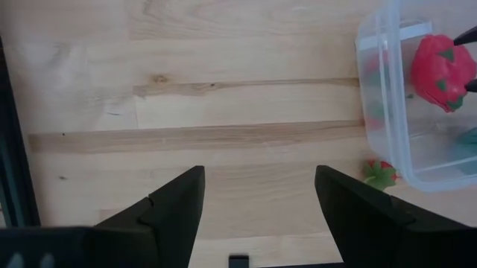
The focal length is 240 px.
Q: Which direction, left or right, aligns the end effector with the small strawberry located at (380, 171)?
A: right
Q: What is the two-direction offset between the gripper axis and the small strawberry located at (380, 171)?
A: 0.142 m right; 0.070 m down
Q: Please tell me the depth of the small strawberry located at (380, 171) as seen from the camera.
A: 0.262 m
